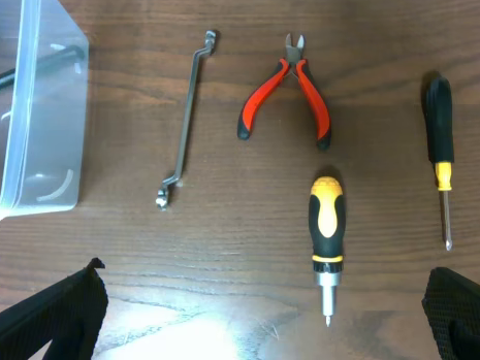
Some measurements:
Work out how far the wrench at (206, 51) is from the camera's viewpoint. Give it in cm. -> 30.6 cm.
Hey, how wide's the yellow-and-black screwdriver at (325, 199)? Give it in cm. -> 2.3 cm.
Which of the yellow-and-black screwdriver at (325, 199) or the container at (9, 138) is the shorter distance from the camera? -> The container.
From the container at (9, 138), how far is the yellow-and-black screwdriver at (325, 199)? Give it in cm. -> 21.4 cm.
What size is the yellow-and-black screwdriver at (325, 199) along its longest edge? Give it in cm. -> 12.4 cm.
